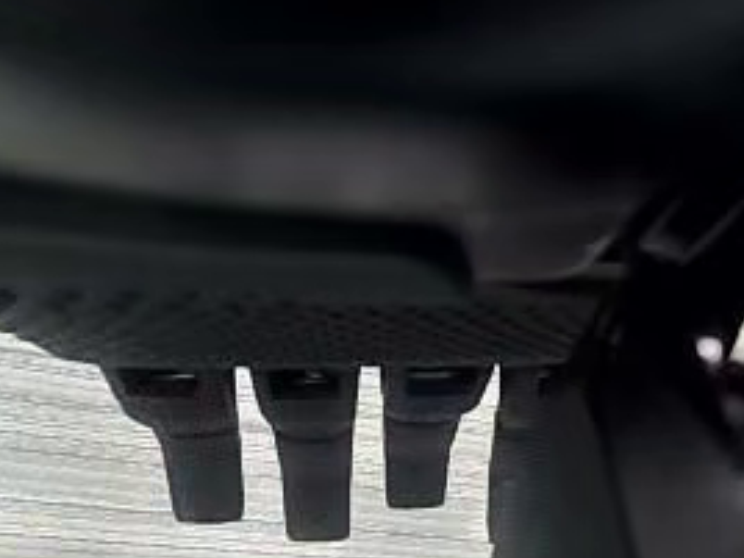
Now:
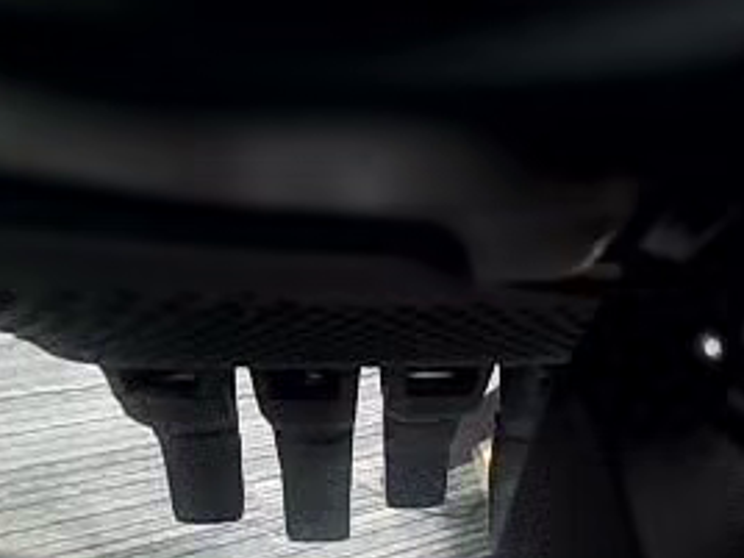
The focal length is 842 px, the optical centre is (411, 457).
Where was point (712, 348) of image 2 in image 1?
on the gripper
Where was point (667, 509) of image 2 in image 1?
on the gripper
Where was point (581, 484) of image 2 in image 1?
on the gripper
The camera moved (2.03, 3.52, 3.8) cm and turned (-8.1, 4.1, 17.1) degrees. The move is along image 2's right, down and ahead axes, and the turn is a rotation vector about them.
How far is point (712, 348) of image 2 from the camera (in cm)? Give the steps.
Match in image 1: it moves with the camera, so can't triangulate
Depth ≈ 5.9 cm
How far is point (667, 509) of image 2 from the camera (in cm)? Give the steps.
Match in image 1: it moves with the camera, so can't triangulate
Depth ≈ 5.1 cm
